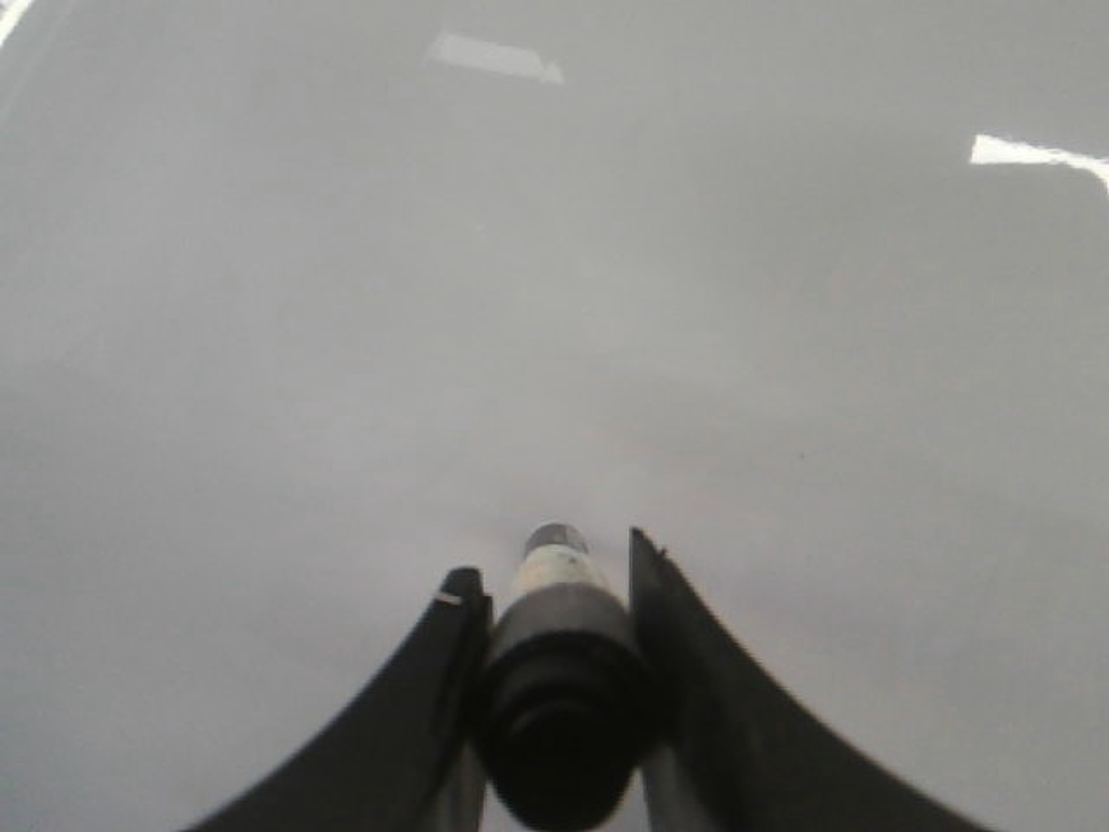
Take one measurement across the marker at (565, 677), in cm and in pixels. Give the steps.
Physical size ~ 1.7 cm
Edges: (482, 677), (648, 677)
Size in pixels = 648 - 482 = 166 px
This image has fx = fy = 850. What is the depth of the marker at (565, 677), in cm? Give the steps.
Depth = focal length * physical size / size in pixels = 850 * 1.7 / 166 = 8.7 cm
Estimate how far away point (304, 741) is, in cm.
26.2
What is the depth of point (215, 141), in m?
0.242
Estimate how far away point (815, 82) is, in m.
0.208
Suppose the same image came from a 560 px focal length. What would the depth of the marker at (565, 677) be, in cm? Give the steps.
Depth = focal length * physical size / size in pixels = 560 * 1.7 / 166 = 5.7 cm
